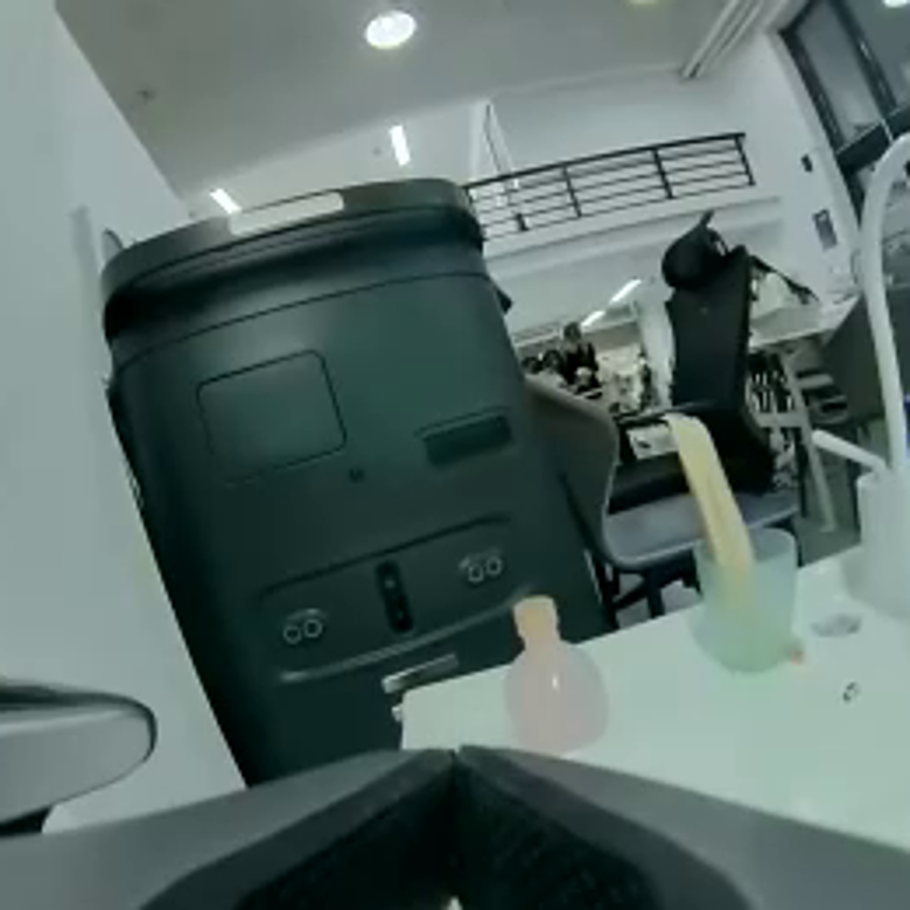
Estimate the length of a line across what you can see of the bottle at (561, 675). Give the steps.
True size ≈ 6.5 cm
Edge pixels: (509, 675), (600, 675)
Size in pixels = 600 - 509 = 91 px
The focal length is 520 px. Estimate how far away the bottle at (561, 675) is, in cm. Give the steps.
Distance from the camera = focal length · true size / size in pixels = 520 · 6.5 / 91 = 37.1 cm
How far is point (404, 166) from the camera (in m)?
5.055
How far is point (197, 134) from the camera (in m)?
4.353
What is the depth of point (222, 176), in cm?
480.4
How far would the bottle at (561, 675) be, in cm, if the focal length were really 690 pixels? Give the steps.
Distance from the camera = focal length · true size / size in pixels = 690 · 6.5 / 91 = 49.3 cm
